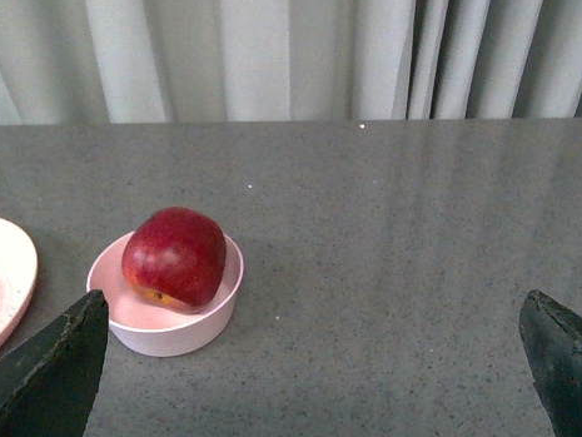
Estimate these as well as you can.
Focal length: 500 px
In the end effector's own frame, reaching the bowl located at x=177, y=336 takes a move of 3.0 in to the left, 7.7 in down and 7.1 in forward.
